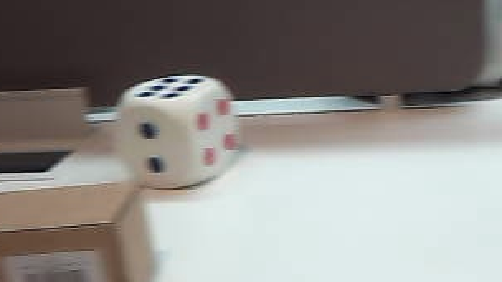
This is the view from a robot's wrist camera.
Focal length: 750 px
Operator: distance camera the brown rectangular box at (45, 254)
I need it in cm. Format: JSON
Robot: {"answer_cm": 47}
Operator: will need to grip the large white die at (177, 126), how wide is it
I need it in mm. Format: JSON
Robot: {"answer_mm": 107}
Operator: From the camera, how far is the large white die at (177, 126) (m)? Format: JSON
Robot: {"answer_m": 0.63}
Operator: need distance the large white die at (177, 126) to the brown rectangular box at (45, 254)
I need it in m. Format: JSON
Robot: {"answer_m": 0.19}
